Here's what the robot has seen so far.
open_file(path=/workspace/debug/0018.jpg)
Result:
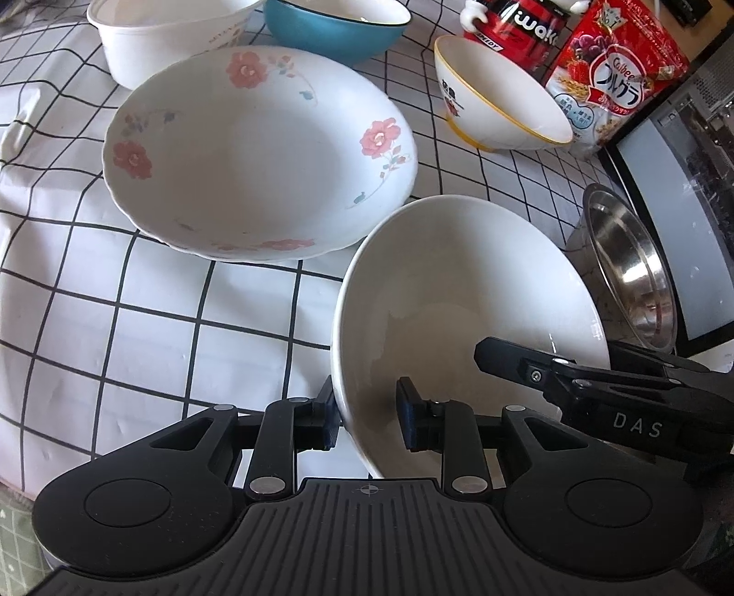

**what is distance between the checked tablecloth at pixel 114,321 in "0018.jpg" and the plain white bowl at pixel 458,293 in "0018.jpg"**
about 18.5 cm

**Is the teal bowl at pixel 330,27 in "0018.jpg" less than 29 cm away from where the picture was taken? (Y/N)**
Y

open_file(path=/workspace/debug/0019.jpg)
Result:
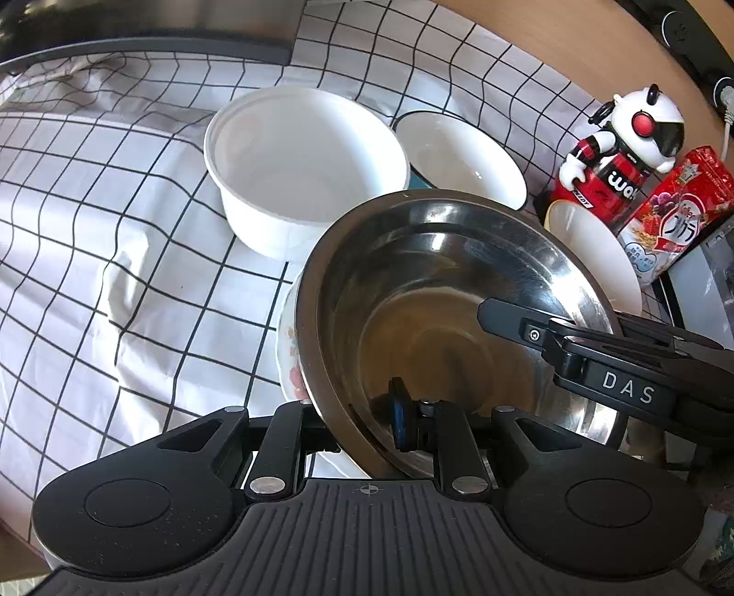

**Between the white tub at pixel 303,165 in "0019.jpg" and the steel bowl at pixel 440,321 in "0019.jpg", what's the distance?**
about 19.4 cm

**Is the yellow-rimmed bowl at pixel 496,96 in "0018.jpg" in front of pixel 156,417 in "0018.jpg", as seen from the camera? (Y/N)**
N

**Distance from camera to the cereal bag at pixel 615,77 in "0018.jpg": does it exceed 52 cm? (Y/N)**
N

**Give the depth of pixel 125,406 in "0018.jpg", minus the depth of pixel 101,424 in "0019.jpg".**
-3.4 cm

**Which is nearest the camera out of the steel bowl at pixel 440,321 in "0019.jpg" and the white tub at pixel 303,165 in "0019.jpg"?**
the steel bowl

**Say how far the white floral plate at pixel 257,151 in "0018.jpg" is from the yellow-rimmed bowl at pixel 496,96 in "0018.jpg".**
about 25.4 cm

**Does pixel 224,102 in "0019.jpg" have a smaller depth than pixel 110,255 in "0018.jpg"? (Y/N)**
N

